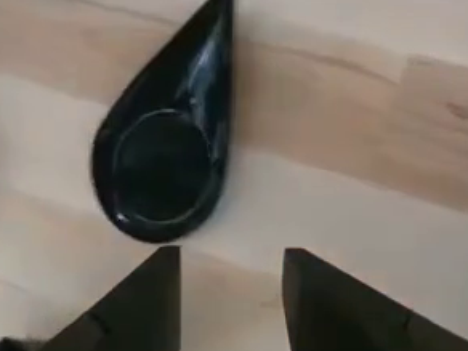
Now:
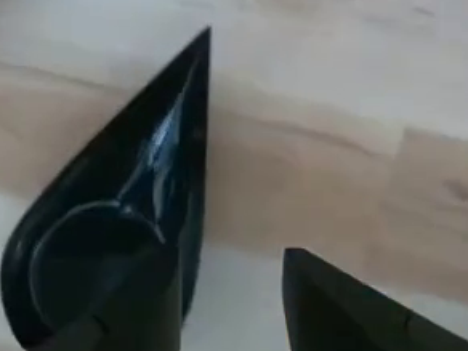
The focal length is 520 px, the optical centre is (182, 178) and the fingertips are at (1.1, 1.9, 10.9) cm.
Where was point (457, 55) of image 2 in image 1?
out of view
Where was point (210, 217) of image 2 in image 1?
[240, 124]
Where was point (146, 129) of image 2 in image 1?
[189, 54]
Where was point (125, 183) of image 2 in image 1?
[174, 96]
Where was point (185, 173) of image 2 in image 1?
[220, 86]
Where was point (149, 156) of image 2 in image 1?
[191, 76]
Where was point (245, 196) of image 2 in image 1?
[272, 108]
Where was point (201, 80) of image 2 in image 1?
[228, 16]
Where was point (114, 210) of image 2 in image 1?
[174, 115]
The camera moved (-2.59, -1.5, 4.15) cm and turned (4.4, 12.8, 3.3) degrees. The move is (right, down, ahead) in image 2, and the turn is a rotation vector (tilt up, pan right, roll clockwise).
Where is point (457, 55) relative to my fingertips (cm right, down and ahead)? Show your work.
Match in image 1: out of view, so can't triangulate
Depth by eye ≈ 12.9 cm
Right of the camera = (x − centre x) × depth / focal length = (457 − 182) × 12.9 / 520 = 6.8 cm
Down from the camera = (y − centre y) × depth / focal length = (55 − 178) × 12.9 / 520 = -3.1 cm
Offset = (right, down, depth) − fingertips = (6.8, -3.1, 12.9) − (1.1, 1.9, 10.9) = (5.7, -5.0, 2.0) cm
Would closing now pinch that exact spot? no
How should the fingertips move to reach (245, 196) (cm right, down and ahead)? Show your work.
Match in image 1: (272, 108)
Lens distortion: small
Without the rotation = (272, 108) rotated by (-4.4, -12.8, -3.3) degrees = (152, 147)
Parallax in x = 152 − 245 = -93 px
Pixels from centre = 152 − 182 = -30 px
Depth = (focal length × move right − pixels from centre × move ahead) / parallax = (520 × (-2.59) − (-30) × 4.15) / (-93) = (-1346.8 − (-124.5)) / (-93) = -1222.3 / (-93) = 13.1 cm
Right of the camera = (x − centre x) × depth / focal length = (245 − 182) × 13.1 / 520 = 1.6 cm
Down from the camera = (y − centre y) × depth / focal length = (196 − 178) × 13.1 / 520 = 0.5 cm
Offset = (right, down, depth) − fingertips = (1.6, 0.5, 13.1) − (1.1, 1.9, 10.9) = (0.5, -1.4, 2.2) cm
Would closing now pinch that exact spot? no
